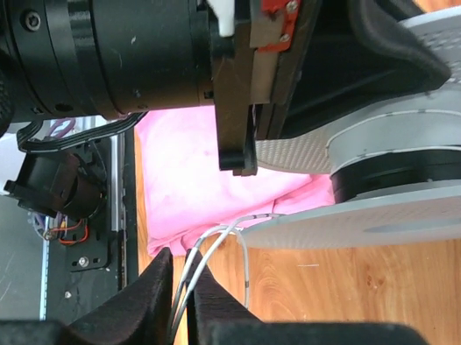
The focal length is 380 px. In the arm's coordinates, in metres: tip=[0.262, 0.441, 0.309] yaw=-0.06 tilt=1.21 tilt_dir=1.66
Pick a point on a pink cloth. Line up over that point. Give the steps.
Pink cloth: pixel (198, 197)
Going straight down, the gripper lands at: (287, 305)
Offset right in the image ≈ -0.093 m
Offset up in the image ≈ 0.127 m
Image right, in the arm's axes = (cos(yaw), sin(yaw)) = (cos(-0.06), sin(-0.06)) = (0.998, -0.060)
Image up, in the arm's axes = (-sin(yaw), cos(yaw)) = (0.060, 0.998)
Move = offset right · image right + offset up · image up = -0.093 · (0.998, -0.060) + 0.127 · (0.060, 0.998) = (-0.085, 0.132) m
Goal = tip + move = (0.262, 0.441) + (-0.085, 0.132) = (0.177, 0.573) m
Distance to move = √((-0.085)² + 0.132²) = 0.157 m
Lined up to begin with (within 0.02 m)? 0.157 ≥ 0.02, so no
